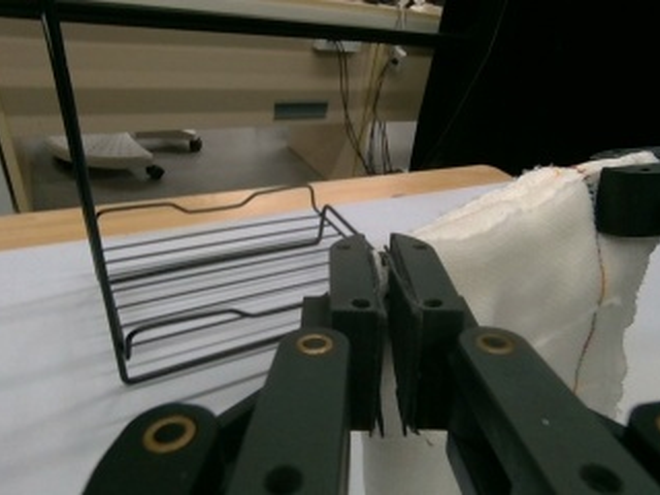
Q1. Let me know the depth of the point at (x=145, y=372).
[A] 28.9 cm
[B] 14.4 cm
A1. A

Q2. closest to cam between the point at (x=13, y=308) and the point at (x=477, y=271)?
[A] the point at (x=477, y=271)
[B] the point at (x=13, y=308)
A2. A

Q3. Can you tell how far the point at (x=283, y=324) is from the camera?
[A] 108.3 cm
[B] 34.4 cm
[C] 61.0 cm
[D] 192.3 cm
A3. B

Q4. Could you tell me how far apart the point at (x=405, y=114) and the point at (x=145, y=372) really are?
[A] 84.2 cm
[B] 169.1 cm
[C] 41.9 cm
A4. B

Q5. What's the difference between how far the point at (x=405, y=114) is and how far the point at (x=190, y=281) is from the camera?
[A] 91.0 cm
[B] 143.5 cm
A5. B

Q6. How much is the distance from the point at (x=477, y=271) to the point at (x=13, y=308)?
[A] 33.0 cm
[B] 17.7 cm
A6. A

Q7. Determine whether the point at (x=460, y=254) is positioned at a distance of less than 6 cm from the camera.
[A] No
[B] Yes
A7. A

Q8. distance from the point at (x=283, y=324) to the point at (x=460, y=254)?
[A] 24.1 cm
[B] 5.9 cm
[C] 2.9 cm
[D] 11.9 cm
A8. A

